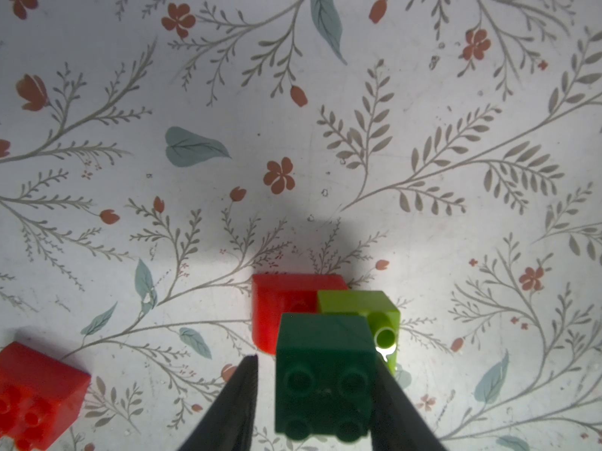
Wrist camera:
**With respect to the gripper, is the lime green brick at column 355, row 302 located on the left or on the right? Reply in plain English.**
For the lime green brick at column 355, row 302, it's right.

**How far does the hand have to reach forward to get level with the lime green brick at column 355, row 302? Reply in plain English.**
1.7 cm in the pointing direction.

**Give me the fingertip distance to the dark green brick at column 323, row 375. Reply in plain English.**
Close to 1.8 cm.

